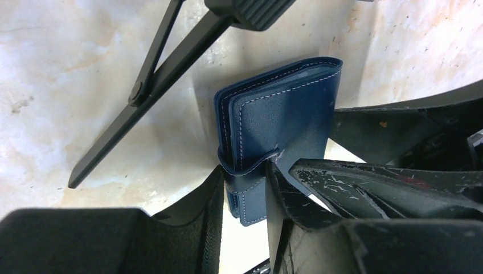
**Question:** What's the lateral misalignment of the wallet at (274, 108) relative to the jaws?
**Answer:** Right: 15 mm

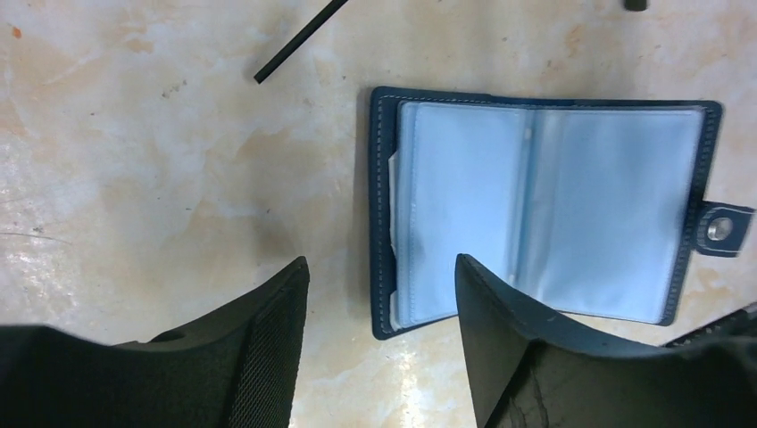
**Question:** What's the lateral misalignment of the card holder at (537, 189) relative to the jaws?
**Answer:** Right: 69 mm

